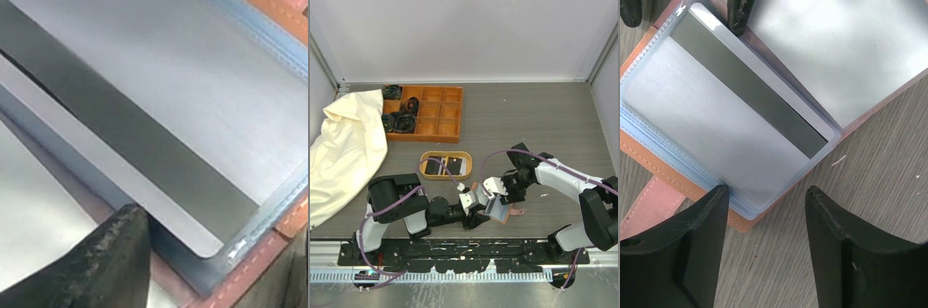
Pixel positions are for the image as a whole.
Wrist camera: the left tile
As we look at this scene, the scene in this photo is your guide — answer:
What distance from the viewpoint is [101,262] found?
0.359 feet

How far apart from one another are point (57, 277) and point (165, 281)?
50mm

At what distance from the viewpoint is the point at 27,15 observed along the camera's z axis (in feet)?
0.55

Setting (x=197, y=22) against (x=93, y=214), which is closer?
(x=93, y=214)

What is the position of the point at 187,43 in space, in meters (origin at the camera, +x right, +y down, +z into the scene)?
(0.009, -0.029, 0.169)

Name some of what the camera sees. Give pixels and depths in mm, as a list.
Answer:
- pale credit card (129,82): 160 mm

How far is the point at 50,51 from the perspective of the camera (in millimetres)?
162

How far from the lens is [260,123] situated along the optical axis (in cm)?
15.8

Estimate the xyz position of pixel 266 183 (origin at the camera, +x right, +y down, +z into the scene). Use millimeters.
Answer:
(27, 7, 150)

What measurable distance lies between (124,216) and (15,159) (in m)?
0.03

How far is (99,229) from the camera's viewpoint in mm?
131

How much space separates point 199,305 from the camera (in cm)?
14.6

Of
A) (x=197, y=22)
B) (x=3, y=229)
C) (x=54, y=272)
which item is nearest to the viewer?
(x=54, y=272)

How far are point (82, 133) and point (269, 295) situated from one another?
57 mm

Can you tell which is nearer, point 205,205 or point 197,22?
point 205,205

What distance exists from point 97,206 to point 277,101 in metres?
0.05

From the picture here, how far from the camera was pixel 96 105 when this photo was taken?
15.6 centimetres

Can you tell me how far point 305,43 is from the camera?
0.18 metres
